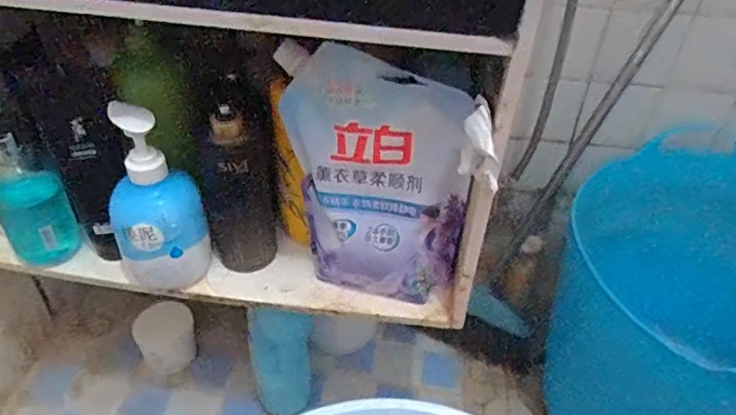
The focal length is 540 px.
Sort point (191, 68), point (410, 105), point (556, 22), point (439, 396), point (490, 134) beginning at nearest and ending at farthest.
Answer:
point (490, 134), point (410, 105), point (191, 68), point (556, 22), point (439, 396)

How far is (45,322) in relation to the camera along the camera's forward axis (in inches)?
33.97

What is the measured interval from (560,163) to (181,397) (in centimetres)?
72.8

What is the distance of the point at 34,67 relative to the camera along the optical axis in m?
0.486

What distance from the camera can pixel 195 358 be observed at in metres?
0.878

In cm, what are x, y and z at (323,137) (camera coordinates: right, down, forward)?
(-4.2, -6.4, 50.0)

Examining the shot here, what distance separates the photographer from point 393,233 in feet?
1.707

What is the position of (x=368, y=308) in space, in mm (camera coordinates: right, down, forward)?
(1, 107, 567)

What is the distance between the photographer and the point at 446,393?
0.910m

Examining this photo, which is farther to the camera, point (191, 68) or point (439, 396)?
point (439, 396)

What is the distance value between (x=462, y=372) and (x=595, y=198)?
362 millimetres

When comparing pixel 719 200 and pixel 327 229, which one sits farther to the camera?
pixel 719 200

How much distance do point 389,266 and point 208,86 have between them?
0.254m

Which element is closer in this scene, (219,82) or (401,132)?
(401,132)

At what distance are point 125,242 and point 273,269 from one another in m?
0.157

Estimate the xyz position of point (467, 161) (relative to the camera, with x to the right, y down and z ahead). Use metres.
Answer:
(0.078, -0.036, 0.425)

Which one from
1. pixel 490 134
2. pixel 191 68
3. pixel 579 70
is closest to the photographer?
pixel 490 134

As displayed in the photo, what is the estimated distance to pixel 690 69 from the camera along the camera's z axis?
2.833ft

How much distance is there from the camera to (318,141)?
0.503 metres

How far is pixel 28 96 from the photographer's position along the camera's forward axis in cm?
49.7

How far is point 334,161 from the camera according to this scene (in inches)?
19.76

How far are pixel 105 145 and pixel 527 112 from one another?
0.629m

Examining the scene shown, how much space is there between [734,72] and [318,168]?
68.2 centimetres
